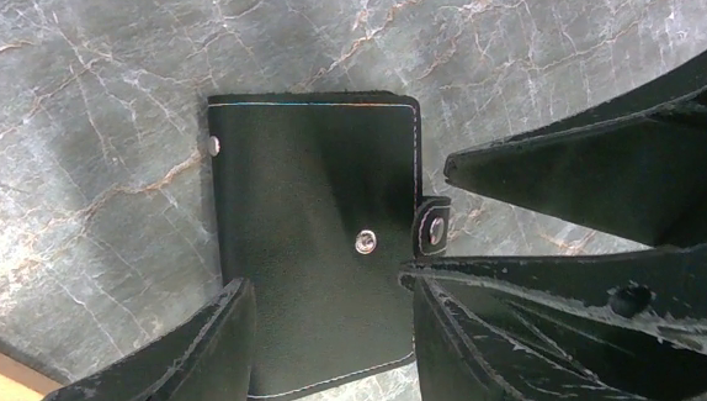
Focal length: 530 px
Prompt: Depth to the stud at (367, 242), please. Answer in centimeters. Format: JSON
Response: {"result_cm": 19.7}

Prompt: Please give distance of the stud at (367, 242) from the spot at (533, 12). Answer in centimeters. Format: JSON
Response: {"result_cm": 12.8}

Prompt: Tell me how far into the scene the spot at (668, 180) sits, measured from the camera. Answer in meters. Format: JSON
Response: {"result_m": 0.162}

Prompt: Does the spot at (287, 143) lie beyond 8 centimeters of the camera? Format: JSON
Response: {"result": true}

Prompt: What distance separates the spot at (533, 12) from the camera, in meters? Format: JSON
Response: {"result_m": 0.237}

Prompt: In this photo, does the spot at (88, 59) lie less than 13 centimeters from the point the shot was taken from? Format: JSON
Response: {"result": false}

